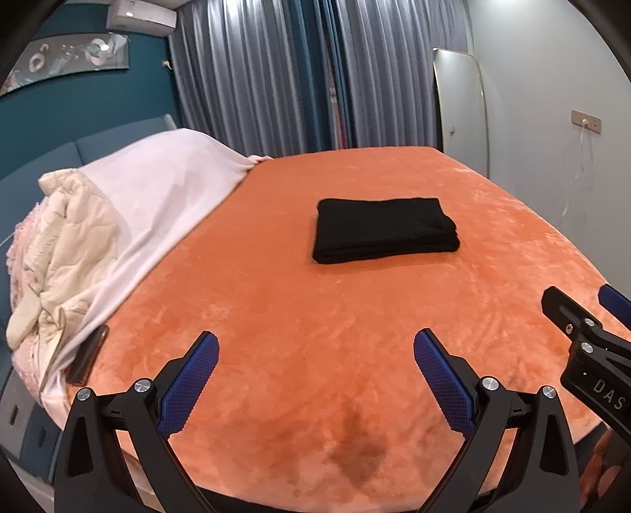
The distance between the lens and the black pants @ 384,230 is 505 millimetres.
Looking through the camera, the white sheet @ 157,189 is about 674 millimetres away.
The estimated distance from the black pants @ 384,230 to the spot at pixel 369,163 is 849 millimetres.
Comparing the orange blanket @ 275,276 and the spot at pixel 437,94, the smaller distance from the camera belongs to the orange blanket @ 275,276.
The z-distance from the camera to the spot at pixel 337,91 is 1660 millimetres.
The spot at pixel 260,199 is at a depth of 922 millimetres.
